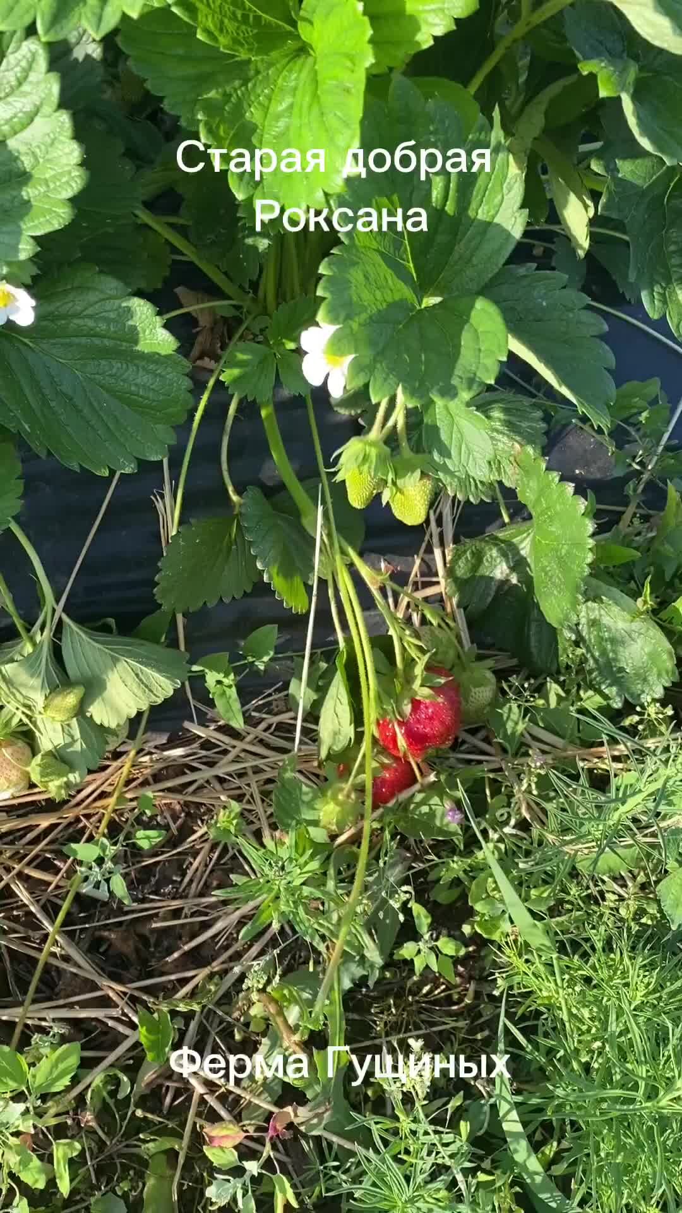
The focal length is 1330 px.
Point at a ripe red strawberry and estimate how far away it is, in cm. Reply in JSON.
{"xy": [426, 721], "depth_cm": 53.7}
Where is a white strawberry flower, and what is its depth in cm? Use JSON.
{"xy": [324, 359], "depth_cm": 49.1}
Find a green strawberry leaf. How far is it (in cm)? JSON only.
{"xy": [429, 267], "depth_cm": 47.5}
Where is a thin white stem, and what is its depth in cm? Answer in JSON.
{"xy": [311, 625], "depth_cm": 54.6}
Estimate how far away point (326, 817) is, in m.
0.538
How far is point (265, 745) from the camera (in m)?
0.592
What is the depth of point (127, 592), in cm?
58.4
